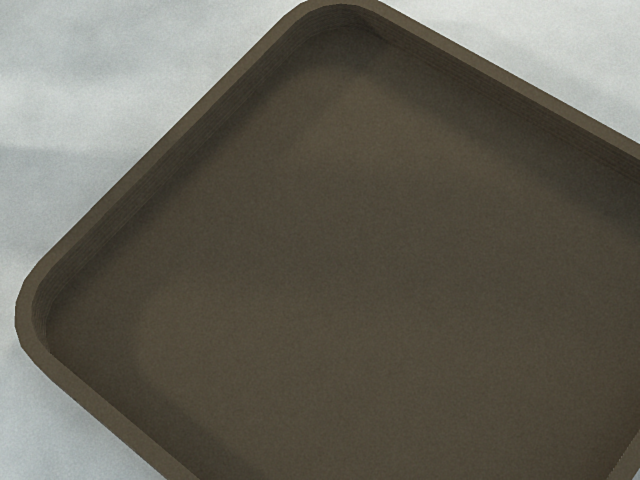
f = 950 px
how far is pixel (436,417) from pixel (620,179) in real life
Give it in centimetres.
13.8 cm
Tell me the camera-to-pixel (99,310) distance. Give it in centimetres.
41.2 cm
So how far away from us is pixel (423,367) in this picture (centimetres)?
38.8 cm
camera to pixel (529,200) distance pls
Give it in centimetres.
42.0 cm
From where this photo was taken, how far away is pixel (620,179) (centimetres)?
42.1 cm
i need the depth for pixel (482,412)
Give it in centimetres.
37.7 cm
